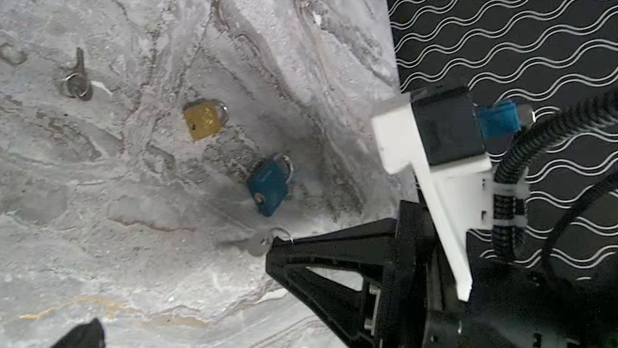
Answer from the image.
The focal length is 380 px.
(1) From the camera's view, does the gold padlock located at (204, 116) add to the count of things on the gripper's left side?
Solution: Yes.
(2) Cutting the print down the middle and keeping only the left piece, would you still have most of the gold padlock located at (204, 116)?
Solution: Yes.
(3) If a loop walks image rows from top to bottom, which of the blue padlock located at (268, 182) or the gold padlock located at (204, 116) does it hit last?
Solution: The blue padlock.
